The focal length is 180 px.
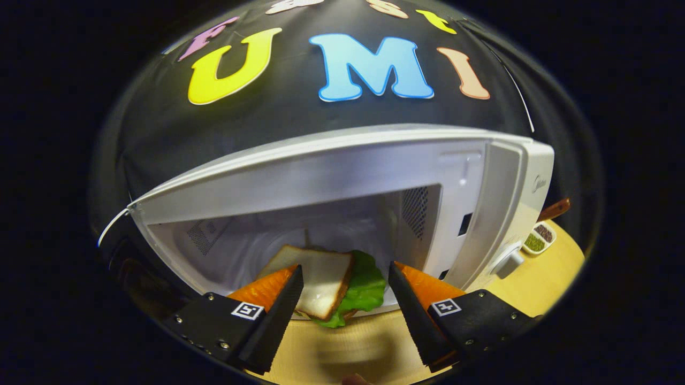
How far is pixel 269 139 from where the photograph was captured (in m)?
0.376

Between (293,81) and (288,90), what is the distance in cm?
3.4

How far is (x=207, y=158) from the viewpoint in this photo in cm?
35.7

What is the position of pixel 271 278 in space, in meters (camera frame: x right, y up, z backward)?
(-0.057, -0.072, -0.111)

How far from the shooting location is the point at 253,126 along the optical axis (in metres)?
0.357

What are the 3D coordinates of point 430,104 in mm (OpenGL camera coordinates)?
(260, 315, -399)

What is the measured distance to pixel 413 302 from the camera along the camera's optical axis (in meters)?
0.078

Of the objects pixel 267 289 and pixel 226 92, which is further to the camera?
pixel 226 92

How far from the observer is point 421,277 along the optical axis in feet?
0.356

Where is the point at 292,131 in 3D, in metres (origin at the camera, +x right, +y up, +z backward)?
(-0.128, 0.183, -0.381)

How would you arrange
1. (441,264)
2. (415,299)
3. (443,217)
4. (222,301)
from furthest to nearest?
(441,264), (443,217), (415,299), (222,301)

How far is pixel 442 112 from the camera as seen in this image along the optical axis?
410 millimetres

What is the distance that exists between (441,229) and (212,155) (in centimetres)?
52.7

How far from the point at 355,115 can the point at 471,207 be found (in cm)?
38.2

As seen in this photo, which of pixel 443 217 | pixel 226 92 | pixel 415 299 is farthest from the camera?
pixel 226 92

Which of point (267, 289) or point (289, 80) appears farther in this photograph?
point (289, 80)

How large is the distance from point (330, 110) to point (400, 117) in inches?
7.48

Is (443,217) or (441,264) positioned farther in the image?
(441,264)

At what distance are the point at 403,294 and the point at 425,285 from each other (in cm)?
1.8

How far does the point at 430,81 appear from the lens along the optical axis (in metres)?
0.369

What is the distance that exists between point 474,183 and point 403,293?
10.2cm

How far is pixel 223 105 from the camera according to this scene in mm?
313

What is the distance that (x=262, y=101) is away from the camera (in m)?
0.337
